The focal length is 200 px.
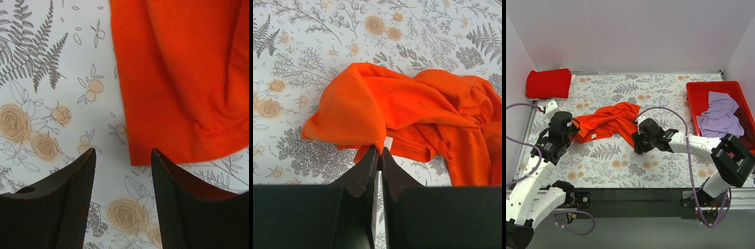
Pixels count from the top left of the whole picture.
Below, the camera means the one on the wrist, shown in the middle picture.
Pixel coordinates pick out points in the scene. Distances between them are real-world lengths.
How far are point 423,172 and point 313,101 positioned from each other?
0.762ft

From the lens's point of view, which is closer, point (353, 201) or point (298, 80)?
point (353, 201)

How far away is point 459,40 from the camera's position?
44.3 cm

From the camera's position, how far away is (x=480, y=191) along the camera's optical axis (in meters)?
0.032

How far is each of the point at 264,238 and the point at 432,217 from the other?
0.024 m

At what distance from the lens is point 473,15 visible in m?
0.466

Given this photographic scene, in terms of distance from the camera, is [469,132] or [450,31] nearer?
[469,132]

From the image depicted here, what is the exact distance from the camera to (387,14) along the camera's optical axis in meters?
0.399

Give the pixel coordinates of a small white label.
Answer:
[388, 143]

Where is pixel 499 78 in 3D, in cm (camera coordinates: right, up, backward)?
(28.1, 10.6, -46.1)

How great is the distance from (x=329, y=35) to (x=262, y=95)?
151 mm

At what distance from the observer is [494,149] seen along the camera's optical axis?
0.380 meters

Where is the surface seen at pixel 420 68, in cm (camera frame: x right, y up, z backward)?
(8.6, 11.1, -40.3)

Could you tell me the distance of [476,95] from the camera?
38.5cm

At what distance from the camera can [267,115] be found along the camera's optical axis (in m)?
0.312

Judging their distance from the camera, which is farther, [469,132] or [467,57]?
[467,57]

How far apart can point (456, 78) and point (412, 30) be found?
139mm

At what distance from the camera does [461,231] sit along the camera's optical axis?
0.092ft
